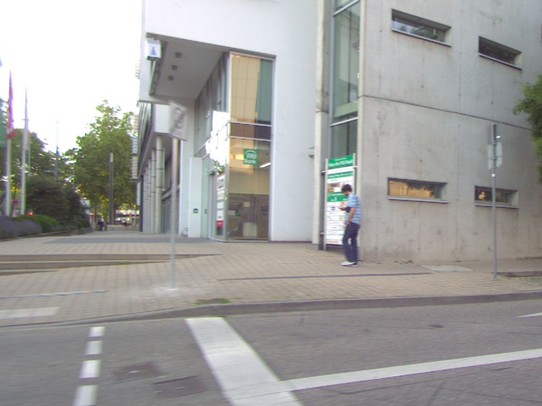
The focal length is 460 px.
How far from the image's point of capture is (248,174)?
22.7m

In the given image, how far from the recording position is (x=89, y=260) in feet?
37.0

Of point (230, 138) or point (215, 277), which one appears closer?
point (215, 277)

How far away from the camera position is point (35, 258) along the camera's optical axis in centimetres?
1115

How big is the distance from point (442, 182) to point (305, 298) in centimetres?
708

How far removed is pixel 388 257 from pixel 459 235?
8.58ft

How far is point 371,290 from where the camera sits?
854 cm

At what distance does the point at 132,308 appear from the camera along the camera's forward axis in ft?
23.4

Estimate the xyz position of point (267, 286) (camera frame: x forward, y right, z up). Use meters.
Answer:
(8.60, -0.05, -1.49)

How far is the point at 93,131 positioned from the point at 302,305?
82569mm

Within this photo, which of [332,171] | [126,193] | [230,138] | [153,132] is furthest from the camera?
[126,193]

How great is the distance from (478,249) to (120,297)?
10222 millimetres

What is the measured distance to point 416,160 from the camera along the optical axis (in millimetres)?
12420

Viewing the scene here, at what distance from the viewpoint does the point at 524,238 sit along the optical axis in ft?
47.2

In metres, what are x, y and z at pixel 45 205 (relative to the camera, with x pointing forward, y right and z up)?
(35.39, -15.71, -0.26)

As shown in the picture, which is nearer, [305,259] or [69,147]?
[305,259]

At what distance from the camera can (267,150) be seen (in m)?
19.9

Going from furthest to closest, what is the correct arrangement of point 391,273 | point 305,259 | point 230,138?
point 230,138, point 305,259, point 391,273

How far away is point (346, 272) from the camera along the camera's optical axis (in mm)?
10260

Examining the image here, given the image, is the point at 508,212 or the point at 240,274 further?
the point at 508,212

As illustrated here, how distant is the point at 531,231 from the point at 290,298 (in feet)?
35.8

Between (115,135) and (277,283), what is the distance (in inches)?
3117

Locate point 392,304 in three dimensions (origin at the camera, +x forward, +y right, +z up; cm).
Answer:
(779, 212, -169)
